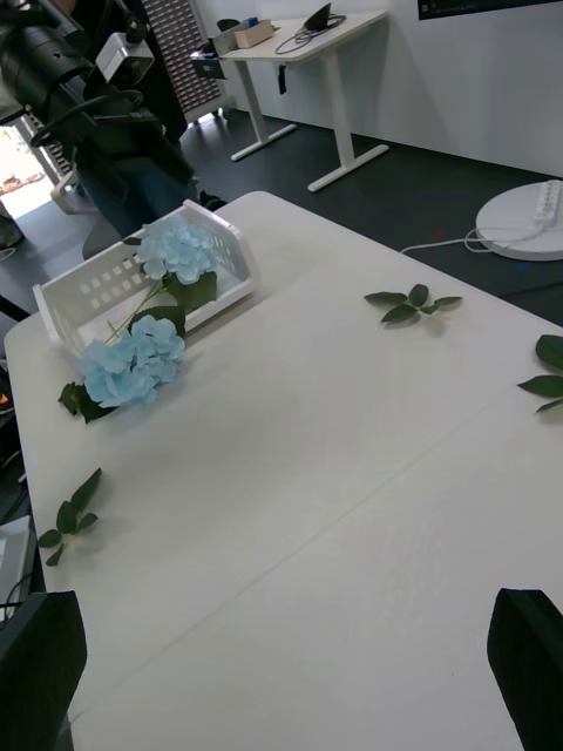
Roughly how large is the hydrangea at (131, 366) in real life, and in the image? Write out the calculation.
Real span ≈ 16.7 cm
Edge pixels: (86, 389), (183, 341)
Span in the image = √((183 − 86)² + (389 − 341)²) = 108 px
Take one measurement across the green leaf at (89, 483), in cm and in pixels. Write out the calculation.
Real span ≈ 6.5 cm
Edge pixels: (74, 509), (99, 468)
Span in the image = √((99 − 74)² + (509 − 468)²) = 48 px
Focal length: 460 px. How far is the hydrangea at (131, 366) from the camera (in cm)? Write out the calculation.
Distance from the camera = focal length × real span / span in the image = 460 × 16.7 / 108 = 71.1 cm
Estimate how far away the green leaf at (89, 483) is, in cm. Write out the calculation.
Distance from the camera = focal length × real span / span in the image = 460 × 6.5 / 48 = 62.3 cm
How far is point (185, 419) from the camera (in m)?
0.694
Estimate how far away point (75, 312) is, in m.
0.944
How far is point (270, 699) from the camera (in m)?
0.413
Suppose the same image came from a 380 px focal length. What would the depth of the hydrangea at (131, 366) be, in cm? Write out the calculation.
Distance from the camera = focal length × real span / span in the image = 380 × 16.7 / 108 = 58.8 cm
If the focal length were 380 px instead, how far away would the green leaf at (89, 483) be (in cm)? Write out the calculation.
Distance from the camera = focal length × real span / span in the image = 380 × 6.5 / 48 = 51.5 cm
